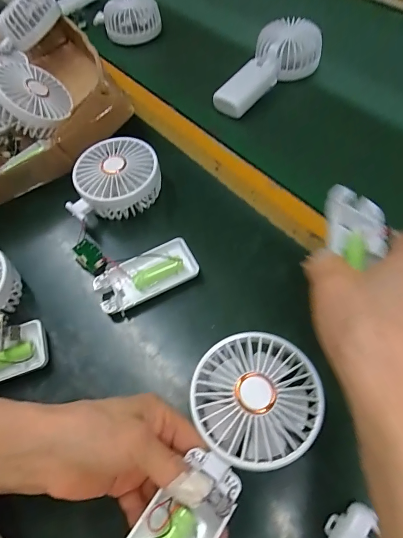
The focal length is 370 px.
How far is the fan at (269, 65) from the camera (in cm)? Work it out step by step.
Opposite edges: (212, 97), (321, 31)
Real size ≈ 16.3 cm
Size in the image = √((321 − 212)² + (97 − 31)²) = 127 px
Distance from the camera = focal length × real size / size in the image = 370 × 16.3 / 127 = 47.5 cm
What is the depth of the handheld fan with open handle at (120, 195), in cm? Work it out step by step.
Opposite edges: (94, 145), (153, 298)
Real size ≈ 16.2 cm
Size in the image = √((153 − 94)² + (298 − 145)²) = 164 px
Distance from the camera = focal length × real size / size in the image = 370 × 16.2 / 164 = 36.5 cm
